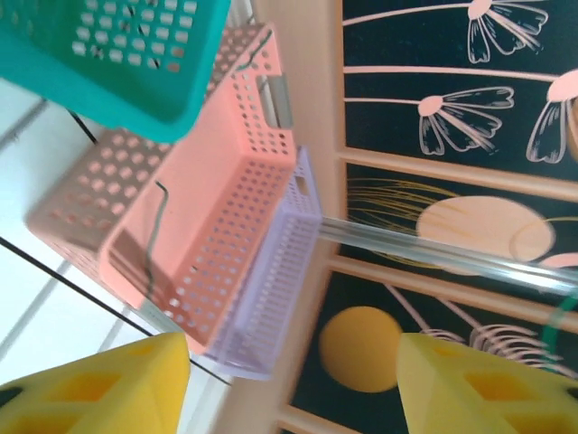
Someone sees this photo reflected in a mirror. Which half, left or right, should they look at to find the part of the teal basket at pixel column 127, row 63?

Right

Suppose a toy car drives from the teal basket at pixel column 127, row 63 straight to the photo's left side. Does it have to cross the middle of the photo?

No

